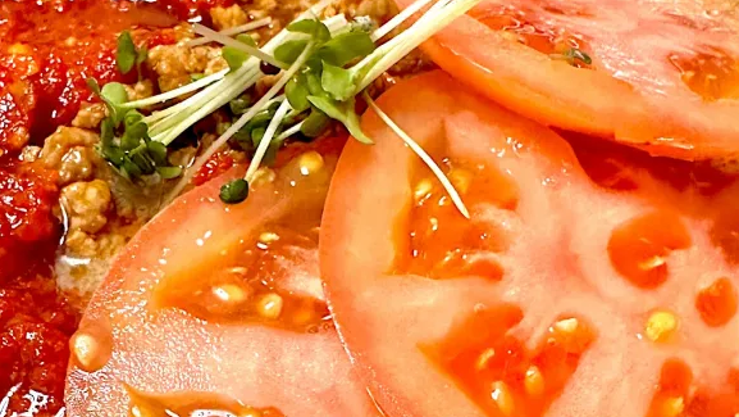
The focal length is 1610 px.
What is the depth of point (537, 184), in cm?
20.8
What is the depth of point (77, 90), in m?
0.234
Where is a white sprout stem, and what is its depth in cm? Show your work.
Location: (233, 89)
Edge pixels: (156, 140), (343, 17)
Apparent size = sqrt((343 - 156)^2 + (140 - 17)^2) = 224 px
Real size ≈ 3.2 cm
Depth = focal length * real size / apparent size = 1610 * 3.2 / 224 = 23.0 cm
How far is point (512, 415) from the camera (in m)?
0.194
